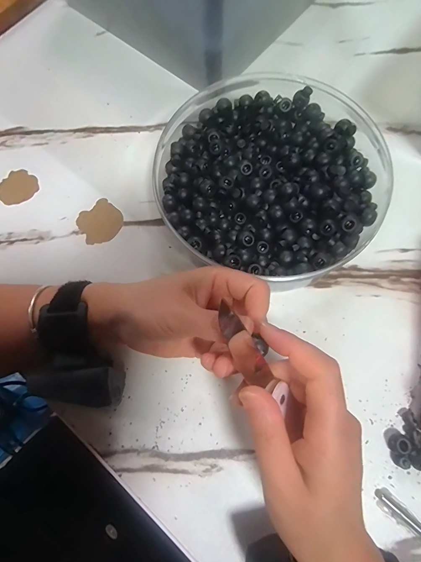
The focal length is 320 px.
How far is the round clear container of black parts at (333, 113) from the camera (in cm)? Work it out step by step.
Edge pixels: (151, 181), (393, 181)
True span ≈ 23.0 cm
Span in the image = 393 − 151 = 242 px
Distance from the camera = focal length × true span ÷ span in the image = 320 × 23.0 ÷ 242 = 30.4 cm
